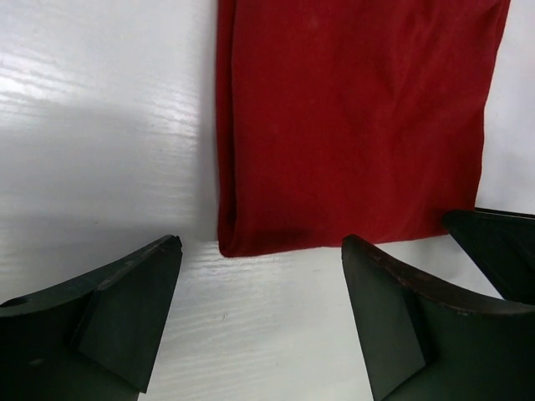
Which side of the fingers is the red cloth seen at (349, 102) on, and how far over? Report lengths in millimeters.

Right: 50 millimeters

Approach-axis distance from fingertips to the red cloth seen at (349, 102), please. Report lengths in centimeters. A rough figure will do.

About 7 centimeters

